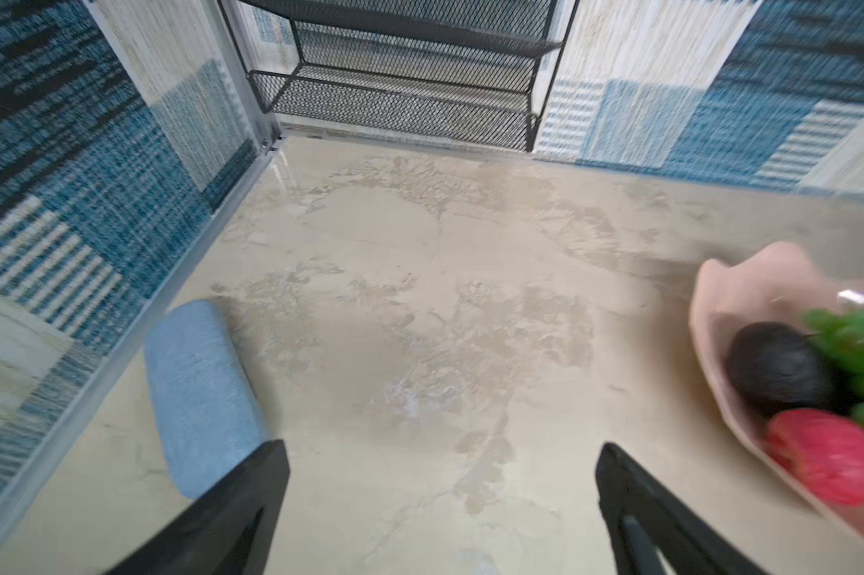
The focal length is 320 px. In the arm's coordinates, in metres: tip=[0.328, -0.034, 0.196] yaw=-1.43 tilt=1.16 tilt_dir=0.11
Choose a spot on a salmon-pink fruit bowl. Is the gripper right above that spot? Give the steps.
Salmon-pink fruit bowl: at (772, 288)
Spot straight below the gripper: (424, 523)
Offset right in the image ~ 0.344 m
Offset up in the image ~ 0.173 m
Image right, in the arm's axes = (cos(yaw), sin(yaw)) = (cos(-1.43), sin(-1.43)) = (0.140, -0.990)
Image up, in the arm's axes = (-sin(yaw), cos(yaw)) = (0.990, 0.140)
Move = offset right * image right + offset up * image up = 0.344 * (0.140, -0.990) + 0.173 * (0.990, 0.140) = (0.219, -0.316) m
Goal = tip + move = (0.328, -0.034) + (0.219, -0.316) = (0.547, -0.350) m
Distance to move = sqrt(0.219**2 + (-0.316)**2) = 0.384 m
Lined up (within 0.02 m)? 0.384 >= 0.02, so no
